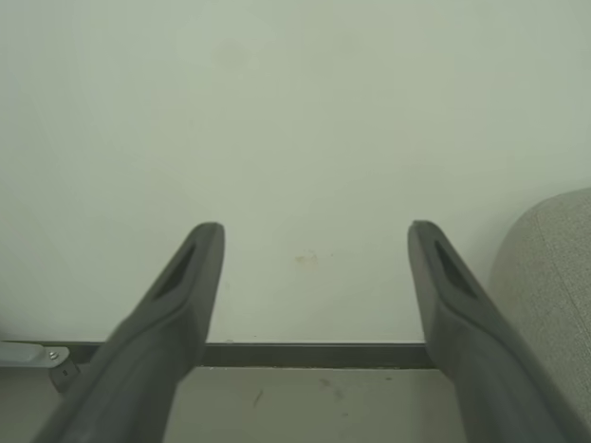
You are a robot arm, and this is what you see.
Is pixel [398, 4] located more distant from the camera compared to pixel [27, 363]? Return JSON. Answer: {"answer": false}
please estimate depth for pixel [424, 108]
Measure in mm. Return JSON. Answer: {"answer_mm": 501}
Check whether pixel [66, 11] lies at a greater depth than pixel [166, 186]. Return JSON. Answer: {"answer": false}
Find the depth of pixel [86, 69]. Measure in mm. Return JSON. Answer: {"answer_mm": 576}
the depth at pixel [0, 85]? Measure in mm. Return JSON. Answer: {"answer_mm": 614}
